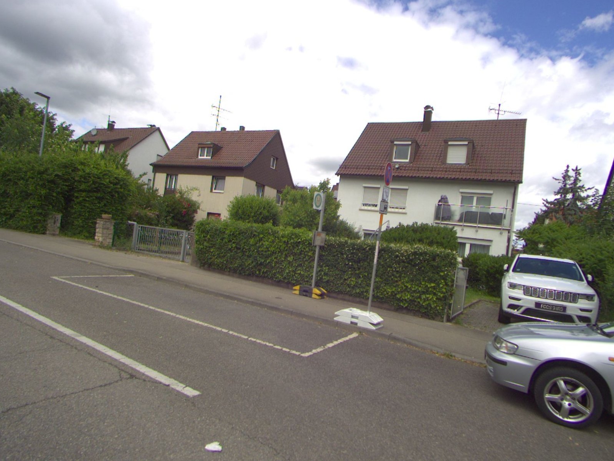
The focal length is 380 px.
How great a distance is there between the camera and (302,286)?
30.9 feet

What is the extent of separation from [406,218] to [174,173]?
2005 cm

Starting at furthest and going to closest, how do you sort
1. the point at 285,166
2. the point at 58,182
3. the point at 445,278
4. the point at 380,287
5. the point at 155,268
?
the point at 285,166
the point at 58,182
the point at 155,268
the point at 380,287
the point at 445,278

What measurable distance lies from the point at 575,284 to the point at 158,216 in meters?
23.5

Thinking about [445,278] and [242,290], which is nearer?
[445,278]

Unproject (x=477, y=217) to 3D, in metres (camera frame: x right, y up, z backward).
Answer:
(9.04, 0.67, -20.06)

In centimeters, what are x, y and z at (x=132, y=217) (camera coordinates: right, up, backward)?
(-959, 67, -2095)

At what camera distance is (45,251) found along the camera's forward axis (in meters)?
12.2

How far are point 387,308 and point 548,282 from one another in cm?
364

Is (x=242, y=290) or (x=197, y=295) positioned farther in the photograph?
(x=242, y=290)

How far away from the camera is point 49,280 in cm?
785

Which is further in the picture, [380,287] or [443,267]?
[380,287]

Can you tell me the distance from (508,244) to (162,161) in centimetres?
2810

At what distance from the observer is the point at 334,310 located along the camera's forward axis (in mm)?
8067

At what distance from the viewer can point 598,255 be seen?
11.1 m

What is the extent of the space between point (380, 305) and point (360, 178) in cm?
1706

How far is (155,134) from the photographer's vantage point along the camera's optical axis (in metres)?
40.8

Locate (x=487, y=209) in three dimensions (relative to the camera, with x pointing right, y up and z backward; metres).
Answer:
(10.46, 1.18, -21.96)

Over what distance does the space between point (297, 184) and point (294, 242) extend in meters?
30.7

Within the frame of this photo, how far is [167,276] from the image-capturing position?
9.73m

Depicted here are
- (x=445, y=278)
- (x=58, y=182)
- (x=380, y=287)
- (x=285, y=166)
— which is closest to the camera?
(x=445, y=278)

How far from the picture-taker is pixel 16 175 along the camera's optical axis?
1690 cm

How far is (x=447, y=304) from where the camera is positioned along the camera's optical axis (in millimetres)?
8205
